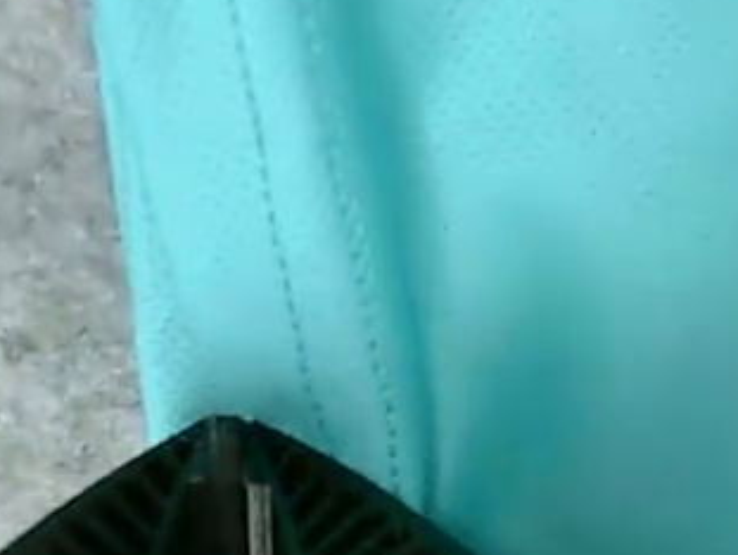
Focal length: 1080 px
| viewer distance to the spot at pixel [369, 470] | 4.9 inches. |
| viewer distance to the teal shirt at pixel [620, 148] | 4.6 inches. |
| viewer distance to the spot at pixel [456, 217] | 4.7 inches. |
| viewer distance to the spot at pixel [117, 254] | 4.8 inches. |
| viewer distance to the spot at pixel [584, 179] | 4.6 inches. |
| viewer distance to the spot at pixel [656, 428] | 4.9 inches. |
